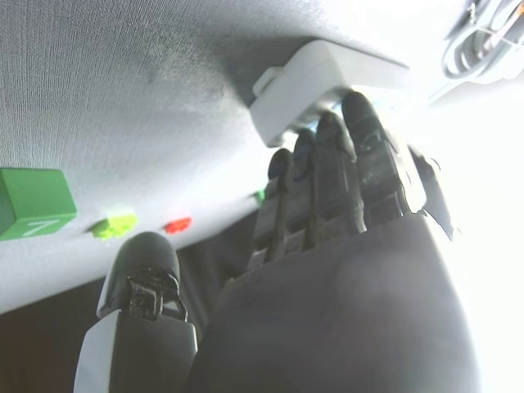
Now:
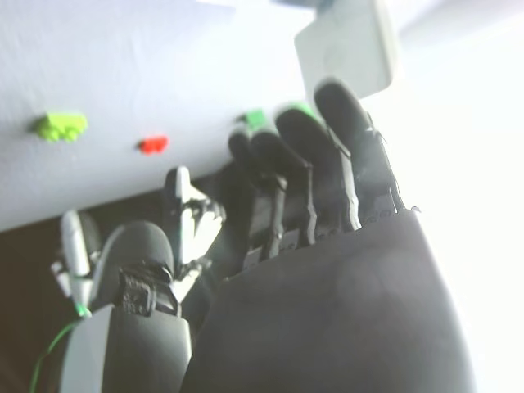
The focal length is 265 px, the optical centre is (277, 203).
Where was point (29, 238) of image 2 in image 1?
[32, 319]
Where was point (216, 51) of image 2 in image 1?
[256, 157]
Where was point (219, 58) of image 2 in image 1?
[255, 161]
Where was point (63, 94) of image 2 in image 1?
[128, 203]
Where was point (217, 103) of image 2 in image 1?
[241, 188]
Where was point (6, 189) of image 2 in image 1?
[37, 279]
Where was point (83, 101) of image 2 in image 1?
[141, 204]
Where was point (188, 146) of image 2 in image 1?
[204, 221]
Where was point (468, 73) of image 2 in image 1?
[448, 150]
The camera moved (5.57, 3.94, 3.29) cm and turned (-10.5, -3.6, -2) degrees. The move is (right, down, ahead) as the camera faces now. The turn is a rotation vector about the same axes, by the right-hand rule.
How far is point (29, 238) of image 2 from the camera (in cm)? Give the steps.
Match in image 1: (32, 319)
Lens distortion: too large to triangulate
Depth ≈ 51.7 cm
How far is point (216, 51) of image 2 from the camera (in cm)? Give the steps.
Match in image 1: (256, 157)
Lens distortion: small
Corrected for the turn = (256, 157) rotated by (10.5, 3.6, 2) degrees = (275, 104)
Parallax in x = 275 - 216 = 59 px
Pixels from centre = 275 - 277 = -2 px
Depth = (focal length × move right - pixels from centre × move ahead) / parallax = (265 × 5.57 - (-2) × 3.29) / 59 = (1476.05 - (-6.58)) / 59 = 1482.63 / 59 = 25.1 cm
